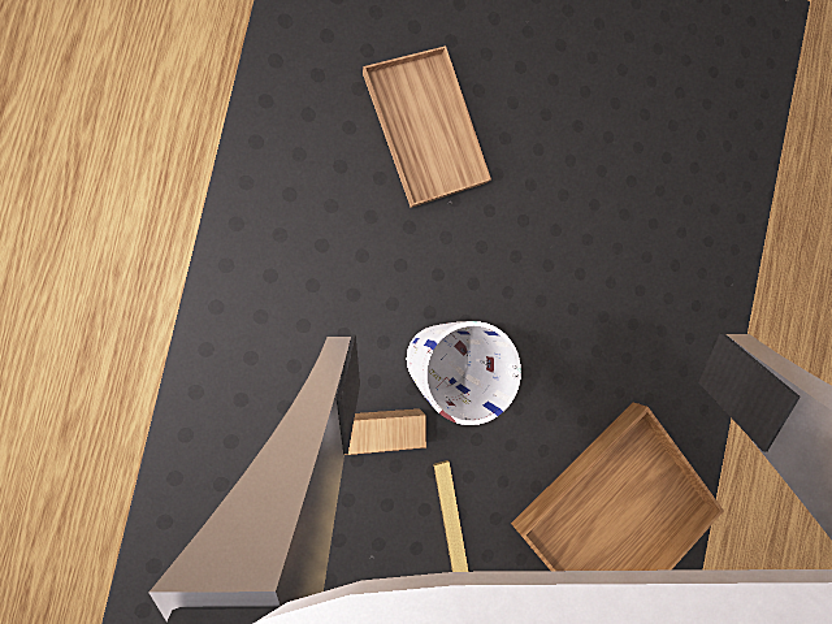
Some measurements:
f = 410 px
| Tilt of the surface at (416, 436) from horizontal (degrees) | 0 |
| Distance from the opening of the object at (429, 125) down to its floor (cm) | 1 |
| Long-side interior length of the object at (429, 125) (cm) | 13 |
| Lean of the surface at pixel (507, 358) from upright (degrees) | 3 |
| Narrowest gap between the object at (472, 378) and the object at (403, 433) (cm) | 2 |
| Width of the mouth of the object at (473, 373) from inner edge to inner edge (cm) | 7 |
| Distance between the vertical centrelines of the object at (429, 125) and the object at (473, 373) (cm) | 22 |
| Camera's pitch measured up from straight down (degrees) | 12 |
